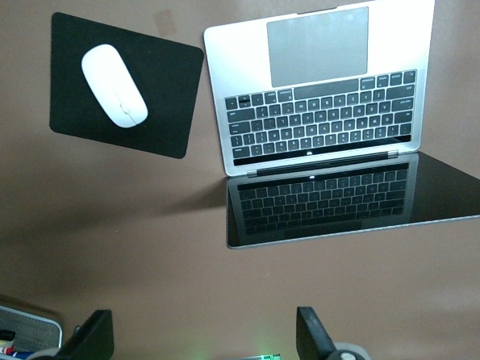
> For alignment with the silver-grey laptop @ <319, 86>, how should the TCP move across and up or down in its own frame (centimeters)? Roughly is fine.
right by 14 and up by 19
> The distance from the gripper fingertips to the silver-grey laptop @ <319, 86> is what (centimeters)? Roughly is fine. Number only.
38
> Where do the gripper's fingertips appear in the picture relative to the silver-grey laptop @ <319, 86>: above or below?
below
